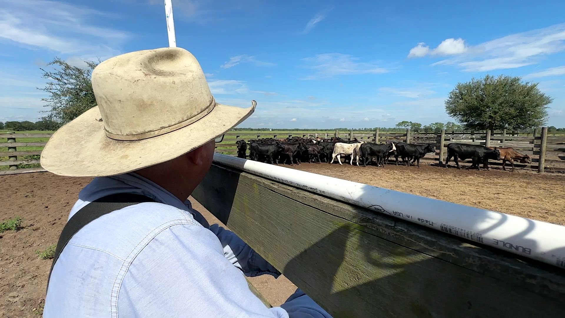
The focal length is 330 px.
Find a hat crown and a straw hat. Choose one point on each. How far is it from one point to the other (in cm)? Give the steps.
Hat crown: at (150, 93), depth ≈ 55.8 cm
Straw hat: at (141, 115), depth ≈ 56.5 cm
Gap in the image plane ≈ 4.2 cm
Depth gap = 56.5 - 55.8 = 0.7 cm
Total distance = sqrt(gap in the image plane^2 + depth gap^2) = sqrt(4.2^2 + 0.7^2) = 4.3 cm
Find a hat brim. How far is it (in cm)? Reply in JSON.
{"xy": [129, 155], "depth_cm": 55.3}
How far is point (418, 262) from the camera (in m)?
0.39
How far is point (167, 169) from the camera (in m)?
0.59
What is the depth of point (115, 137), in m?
0.59
